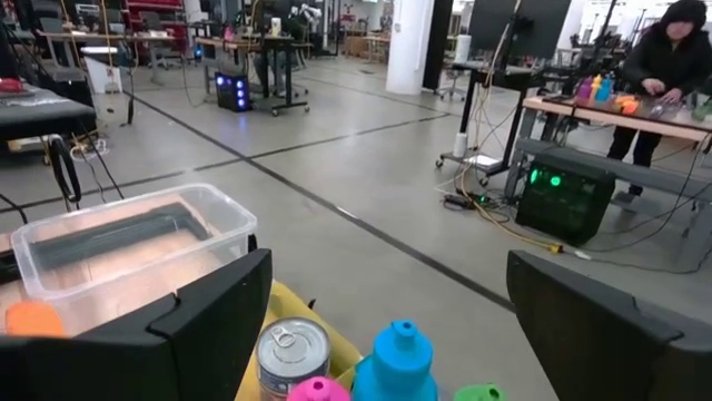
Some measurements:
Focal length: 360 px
Can you see whether the spot at <552, 78> or the spot at <330, 84> is farther from the camera?

the spot at <330, 84>

Give me the depth of the spot at <417, 74>. A rough figure will do. Spell it out.

five hundred ninety-five centimetres

How far is the person at <673, 55> from me, looking through this camera? A rough figure will do. Spell it out.

two hundred thirty-five centimetres

Compute the depth of the spot at <651, 204> in camera coordinates. A rough figure will do. Spell it out.

two hundred seventy-five centimetres

Estimate, in the real 3D scene, the distance from the person at <673, 55> to the spot at <404, 230>. A rough figure will do. Spell it out.

two hundred eleven centimetres

